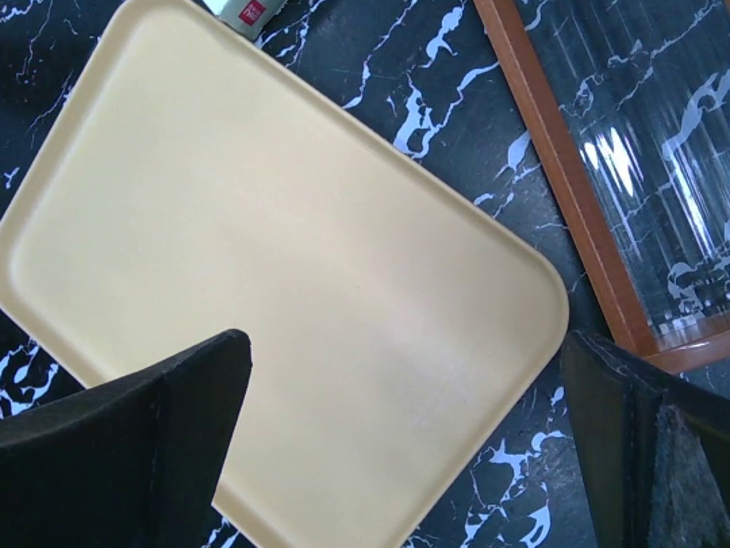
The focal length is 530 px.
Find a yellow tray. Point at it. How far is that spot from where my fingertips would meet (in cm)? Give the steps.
Where the fingertips would meet: pixel (404, 339), depth ≈ 14.9 cm
Yellow tray: pixel (199, 199), depth ≈ 30.3 cm
Forward = object depth - fingertip depth = 30.3 - 14.9 = 15.4 cm
Right of the fingertips ≈ -12.6 cm
Down from the fingertips ≈ -6.3 cm
Straight-line distance = sqrt(forward^2 + right^2 + down^2) = sqrt(15.4^2 + (-12.6)^2 + (-6.3)^2) = 20.9 cm
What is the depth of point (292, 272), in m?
0.293
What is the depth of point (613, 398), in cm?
11.1
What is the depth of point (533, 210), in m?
0.266
